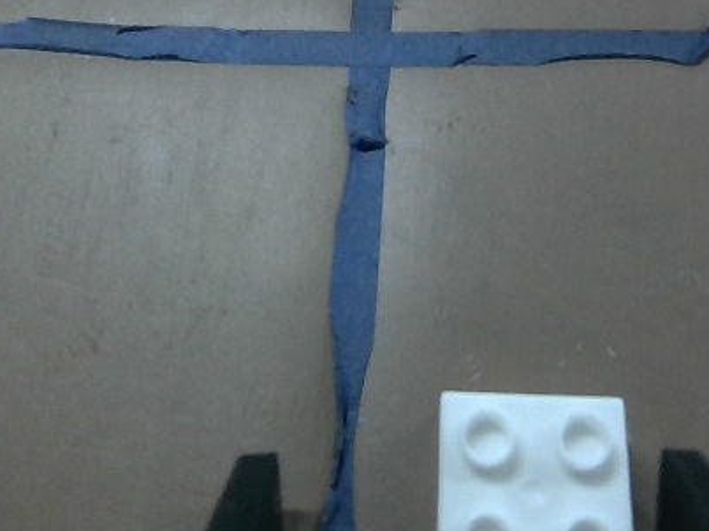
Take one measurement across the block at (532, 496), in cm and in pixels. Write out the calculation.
Real size ≈ 3.2 cm
Opposite edges: (438, 494), (630, 499)
Apparent size = √((630 - 438)² + (499 - 494)²) = 192 px
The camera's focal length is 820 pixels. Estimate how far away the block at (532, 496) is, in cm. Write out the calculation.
Depth = focal length · real size / apparent size = 820 · 3.2 / 192 = 13.7 cm
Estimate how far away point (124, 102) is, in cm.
19.6
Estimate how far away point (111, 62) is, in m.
0.20
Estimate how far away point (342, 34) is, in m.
0.20
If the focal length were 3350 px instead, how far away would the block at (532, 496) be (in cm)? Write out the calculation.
Depth = focal length · real size / apparent size = 3350 · 3.2 / 192 = 55.8 cm
